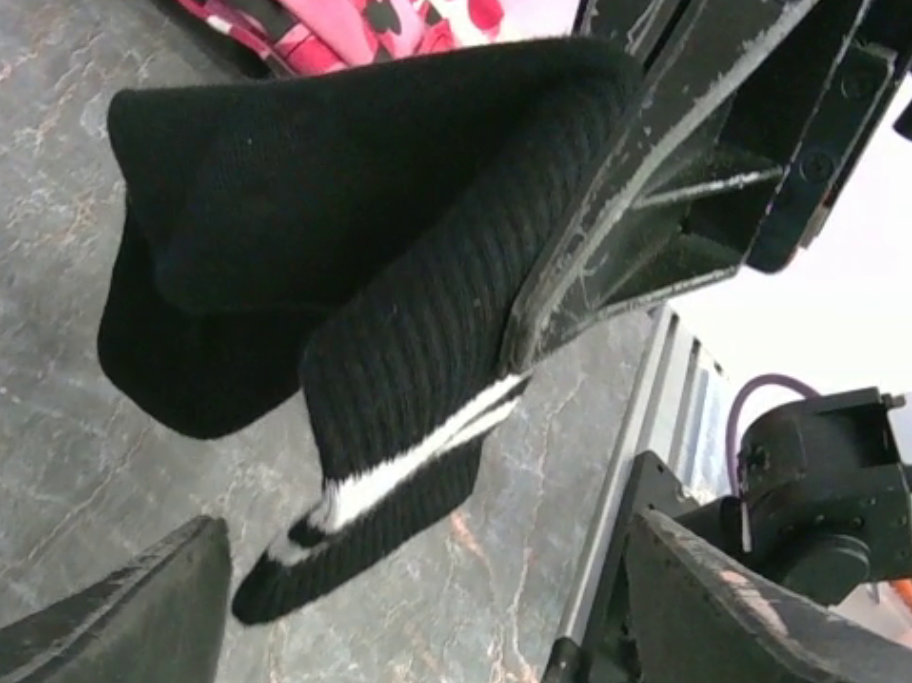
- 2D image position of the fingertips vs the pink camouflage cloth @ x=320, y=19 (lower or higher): lower
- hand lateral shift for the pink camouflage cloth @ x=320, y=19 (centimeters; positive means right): -5.2
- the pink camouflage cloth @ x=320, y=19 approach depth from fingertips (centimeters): 32.1
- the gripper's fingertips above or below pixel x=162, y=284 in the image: below
